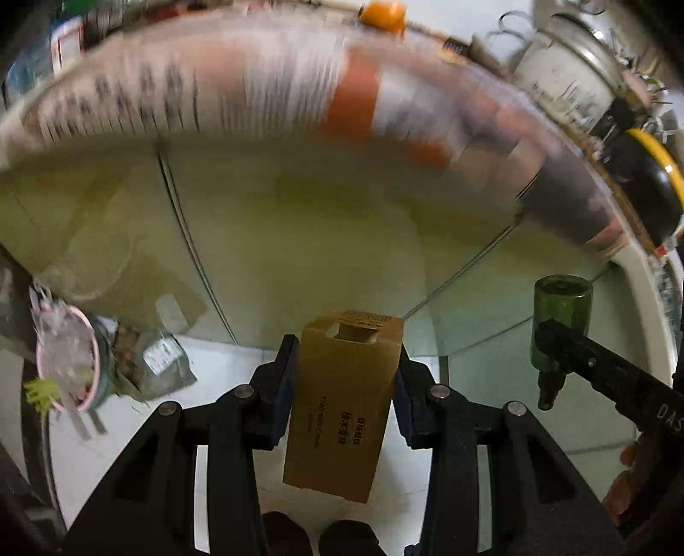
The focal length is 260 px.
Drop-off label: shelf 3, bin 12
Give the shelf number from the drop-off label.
Shelf 3
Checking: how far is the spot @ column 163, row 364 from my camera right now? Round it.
roughly 59 centimetres
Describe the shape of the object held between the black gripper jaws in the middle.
It is a tall rectangular box.
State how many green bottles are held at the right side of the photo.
There is one green bottle there.
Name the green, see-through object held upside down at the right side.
It is a glass bottle.
